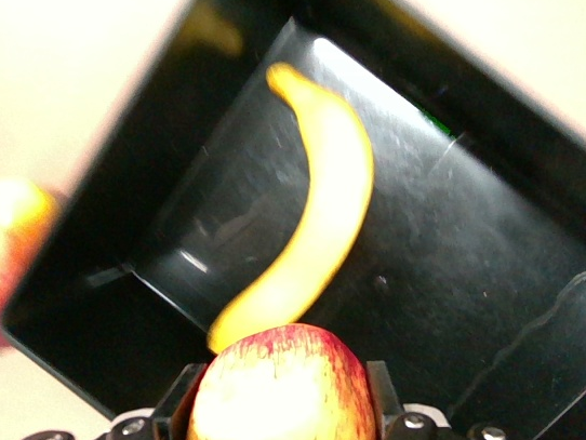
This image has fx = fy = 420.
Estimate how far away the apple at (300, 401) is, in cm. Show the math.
Actual span ~ 5.5 cm
Edges: (195, 401), (370, 401)
Span in pixels = 370 - 195 = 175 px
Depth = focal length * actual span / span in pixels = 420 * 5.5 / 175 = 13.2 cm
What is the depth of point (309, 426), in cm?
11.8
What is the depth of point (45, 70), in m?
0.294
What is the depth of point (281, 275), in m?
0.251
